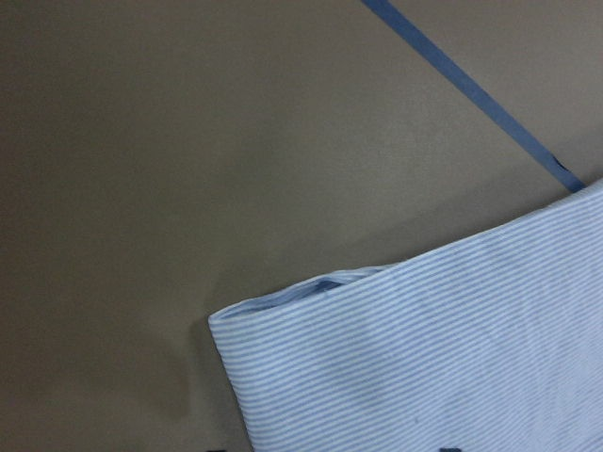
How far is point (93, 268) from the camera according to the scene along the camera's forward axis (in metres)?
0.16

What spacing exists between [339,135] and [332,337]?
8.7 cm

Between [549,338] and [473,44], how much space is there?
150 mm

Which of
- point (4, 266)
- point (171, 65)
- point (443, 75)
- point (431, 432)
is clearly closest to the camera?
point (4, 266)

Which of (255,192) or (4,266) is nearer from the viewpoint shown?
(4,266)

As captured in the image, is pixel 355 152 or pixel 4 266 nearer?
pixel 4 266

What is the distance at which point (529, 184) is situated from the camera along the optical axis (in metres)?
0.23

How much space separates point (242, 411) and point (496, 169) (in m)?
0.17

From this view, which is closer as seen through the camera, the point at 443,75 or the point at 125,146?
the point at 125,146

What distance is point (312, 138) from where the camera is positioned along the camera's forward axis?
19.0 centimetres

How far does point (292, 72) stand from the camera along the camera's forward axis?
18.7 centimetres

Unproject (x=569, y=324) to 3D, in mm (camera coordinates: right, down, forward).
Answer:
(134, 48, 219)

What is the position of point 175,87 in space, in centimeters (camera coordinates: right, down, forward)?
(-4.9, -5.5, 17.0)

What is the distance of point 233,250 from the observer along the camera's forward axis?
0.578 ft

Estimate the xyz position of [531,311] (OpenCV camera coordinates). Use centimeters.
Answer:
(11.0, 3.9, 20.9)

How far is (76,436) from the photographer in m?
0.15

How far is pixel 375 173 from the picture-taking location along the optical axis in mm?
200

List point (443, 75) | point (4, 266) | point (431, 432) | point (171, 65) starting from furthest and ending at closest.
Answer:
1. point (443, 75)
2. point (431, 432)
3. point (171, 65)
4. point (4, 266)

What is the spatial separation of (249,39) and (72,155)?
8.3cm

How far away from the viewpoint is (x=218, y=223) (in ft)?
0.57

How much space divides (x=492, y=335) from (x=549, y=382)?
4.8 centimetres

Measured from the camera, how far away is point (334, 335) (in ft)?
0.57

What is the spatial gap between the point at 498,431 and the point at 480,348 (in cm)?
4.3
